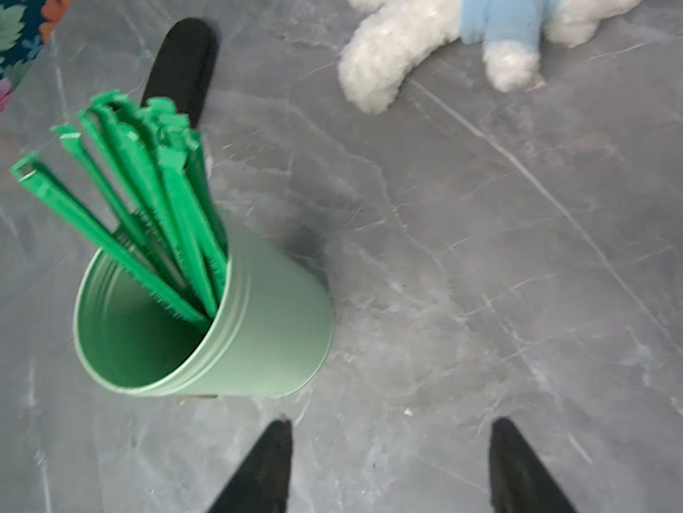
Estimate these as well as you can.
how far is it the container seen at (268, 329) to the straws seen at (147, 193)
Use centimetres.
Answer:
10.6 cm.
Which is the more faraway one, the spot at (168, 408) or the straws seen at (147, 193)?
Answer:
The spot at (168, 408).
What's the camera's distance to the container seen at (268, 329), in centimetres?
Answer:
29.0 cm.
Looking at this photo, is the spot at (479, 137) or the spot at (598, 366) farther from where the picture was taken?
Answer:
The spot at (479, 137).
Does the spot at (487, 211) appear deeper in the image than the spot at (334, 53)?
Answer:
No.
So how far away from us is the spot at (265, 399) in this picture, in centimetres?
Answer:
39.0 cm.
